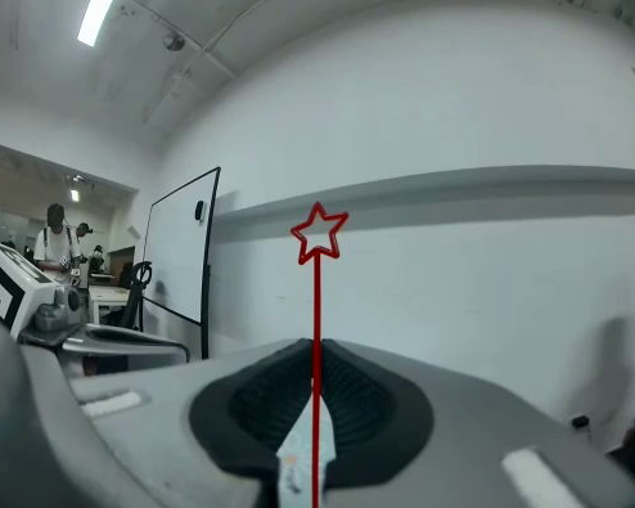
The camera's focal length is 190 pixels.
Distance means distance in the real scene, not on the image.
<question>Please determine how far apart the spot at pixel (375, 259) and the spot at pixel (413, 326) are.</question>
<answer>32.2 cm</answer>
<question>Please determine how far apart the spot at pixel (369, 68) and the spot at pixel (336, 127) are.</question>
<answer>44.3 cm</answer>
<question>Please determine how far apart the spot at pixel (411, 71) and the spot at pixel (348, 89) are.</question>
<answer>33.9 cm</answer>
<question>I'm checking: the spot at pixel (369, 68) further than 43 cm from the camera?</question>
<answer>Yes</answer>
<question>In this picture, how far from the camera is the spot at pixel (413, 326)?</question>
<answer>72.5 cm</answer>
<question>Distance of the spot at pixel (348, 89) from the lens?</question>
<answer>82.4 cm</answer>
